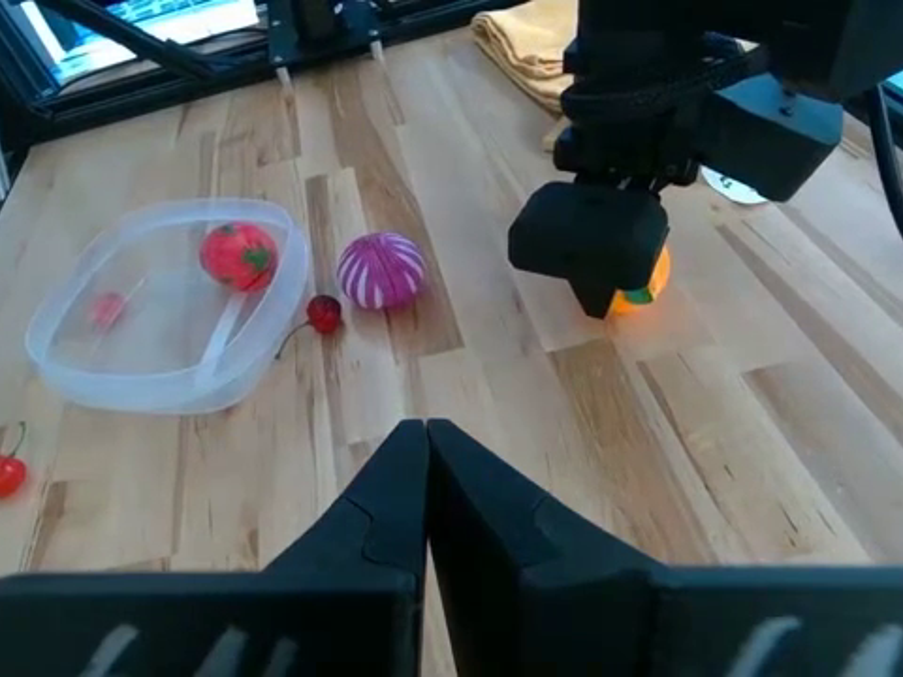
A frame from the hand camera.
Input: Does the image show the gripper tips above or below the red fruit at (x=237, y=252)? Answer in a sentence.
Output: In the image, the gripper tips are below the red fruit at (x=237, y=252).
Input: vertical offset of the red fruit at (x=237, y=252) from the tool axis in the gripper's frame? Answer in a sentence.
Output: In gripper coordinates, the vertical correction needed to align with the red fruit at (x=237, y=252) is 0.036 m down.
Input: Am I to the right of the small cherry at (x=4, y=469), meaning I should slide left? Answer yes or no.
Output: Yes.
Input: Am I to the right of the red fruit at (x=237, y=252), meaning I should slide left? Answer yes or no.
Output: Yes.
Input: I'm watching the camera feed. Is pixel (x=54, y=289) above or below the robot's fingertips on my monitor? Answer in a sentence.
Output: In the 2D image, pixel (x=54, y=289) is above the robot's fingertips.
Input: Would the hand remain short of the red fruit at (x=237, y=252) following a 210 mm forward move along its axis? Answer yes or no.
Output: Yes.
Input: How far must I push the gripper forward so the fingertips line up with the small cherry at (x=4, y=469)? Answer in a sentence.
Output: The along-axis distance from the fingertips to the small cherry at (x=4, y=469) works out to 0.217 m.
